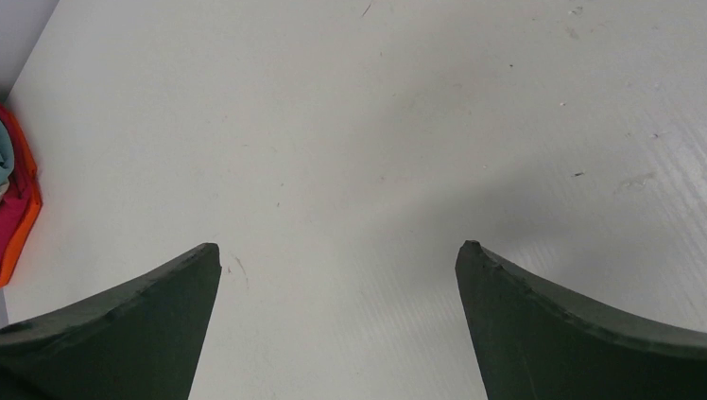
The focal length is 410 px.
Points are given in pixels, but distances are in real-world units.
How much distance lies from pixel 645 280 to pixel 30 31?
803 mm

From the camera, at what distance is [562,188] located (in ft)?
0.73

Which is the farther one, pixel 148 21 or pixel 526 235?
pixel 148 21

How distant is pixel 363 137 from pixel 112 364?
0.23 meters

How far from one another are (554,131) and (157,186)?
0.37 meters

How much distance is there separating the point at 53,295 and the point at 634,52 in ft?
2.29

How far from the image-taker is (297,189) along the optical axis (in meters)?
0.32

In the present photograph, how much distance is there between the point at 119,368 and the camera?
0.268ft

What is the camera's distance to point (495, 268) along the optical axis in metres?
0.12

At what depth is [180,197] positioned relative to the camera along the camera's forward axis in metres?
0.40

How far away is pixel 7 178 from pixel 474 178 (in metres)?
0.65

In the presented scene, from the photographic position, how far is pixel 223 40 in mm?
367

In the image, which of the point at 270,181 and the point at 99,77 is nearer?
the point at 270,181

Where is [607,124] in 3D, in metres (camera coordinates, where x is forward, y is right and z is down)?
(0.211, 0.128, -0.039)

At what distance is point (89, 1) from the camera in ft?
1.66

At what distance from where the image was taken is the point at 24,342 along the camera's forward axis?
0.06 m

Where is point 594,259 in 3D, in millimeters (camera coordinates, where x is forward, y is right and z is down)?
(214, 124, 30)

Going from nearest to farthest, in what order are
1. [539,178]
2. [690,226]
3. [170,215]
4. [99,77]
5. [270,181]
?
[690,226] → [539,178] → [270,181] → [170,215] → [99,77]

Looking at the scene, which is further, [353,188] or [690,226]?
[353,188]

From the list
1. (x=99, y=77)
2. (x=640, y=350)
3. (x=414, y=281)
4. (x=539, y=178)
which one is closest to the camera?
(x=640, y=350)

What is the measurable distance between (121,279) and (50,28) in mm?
392

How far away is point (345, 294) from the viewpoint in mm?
297

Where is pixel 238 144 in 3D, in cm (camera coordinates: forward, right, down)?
(35.7, -10.3, -5.0)
